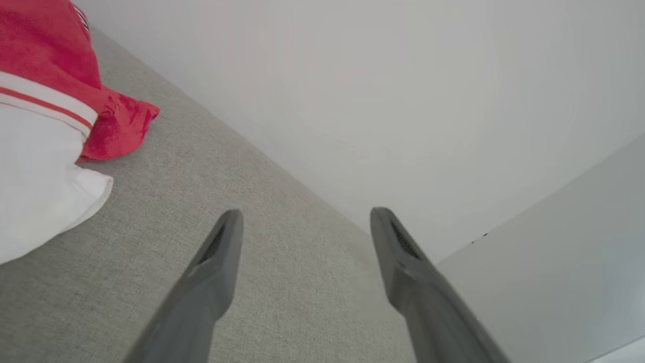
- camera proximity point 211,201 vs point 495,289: point 211,201
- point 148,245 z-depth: 22.1 cm
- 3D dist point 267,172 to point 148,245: 21.0 cm
